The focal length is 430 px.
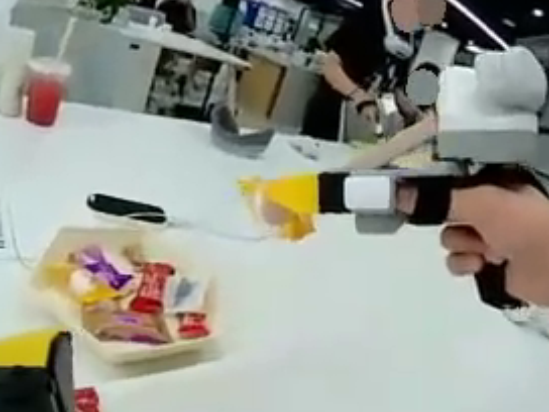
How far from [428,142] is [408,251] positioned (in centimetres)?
59.8

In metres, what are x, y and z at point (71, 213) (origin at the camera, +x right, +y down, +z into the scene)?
(-0.284, 0.019, 0.553)

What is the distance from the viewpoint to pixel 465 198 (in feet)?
0.781

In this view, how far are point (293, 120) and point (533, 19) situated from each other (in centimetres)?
354.2

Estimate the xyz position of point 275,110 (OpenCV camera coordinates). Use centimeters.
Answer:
(0.7, -110.0, 483.9)

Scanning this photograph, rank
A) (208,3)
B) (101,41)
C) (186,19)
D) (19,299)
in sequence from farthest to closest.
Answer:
1. (208,3)
2. (186,19)
3. (101,41)
4. (19,299)

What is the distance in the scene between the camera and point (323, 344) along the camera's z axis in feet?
1.619

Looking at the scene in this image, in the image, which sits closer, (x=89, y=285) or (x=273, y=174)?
(x=89, y=285)

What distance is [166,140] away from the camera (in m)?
0.963

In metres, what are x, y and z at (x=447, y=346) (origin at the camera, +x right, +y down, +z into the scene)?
(0.238, 0.208, 0.552)

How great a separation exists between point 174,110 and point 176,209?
374.1cm

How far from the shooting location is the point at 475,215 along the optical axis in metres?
0.237

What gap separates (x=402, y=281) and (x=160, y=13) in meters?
3.878

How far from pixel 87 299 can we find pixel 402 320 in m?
0.425

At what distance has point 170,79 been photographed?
4.358 metres

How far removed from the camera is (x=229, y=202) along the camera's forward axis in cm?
77.5

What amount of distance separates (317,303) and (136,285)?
24.5cm

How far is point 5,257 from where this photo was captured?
16.34 inches

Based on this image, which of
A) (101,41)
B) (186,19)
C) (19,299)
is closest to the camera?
(19,299)

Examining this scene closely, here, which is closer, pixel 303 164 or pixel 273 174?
pixel 273 174

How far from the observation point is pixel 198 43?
3.504m

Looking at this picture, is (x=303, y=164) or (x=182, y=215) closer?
(x=182, y=215)

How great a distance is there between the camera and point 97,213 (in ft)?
1.866
